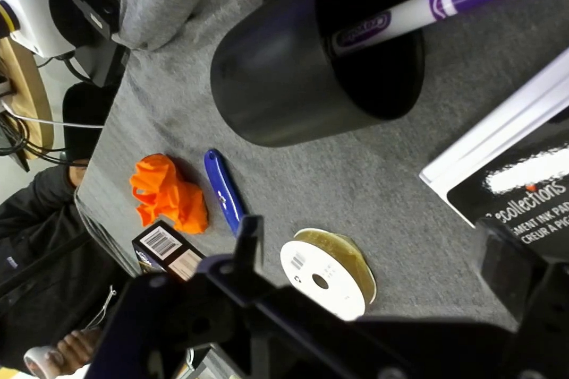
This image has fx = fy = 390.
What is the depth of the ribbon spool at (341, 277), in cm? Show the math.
True size ≈ 9.5 cm
Opposite edges: (293, 240), (372, 301)
Size in pixels = sqrt((372 - 293)^2 + (301 - 240)^2) = 100 px
Distance from the camera = focal length * true size / size in pixels = 390 * 9.5 / 100 = 37.0 cm
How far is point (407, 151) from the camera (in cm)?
26.8
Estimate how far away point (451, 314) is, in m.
0.330
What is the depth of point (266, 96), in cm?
20.0
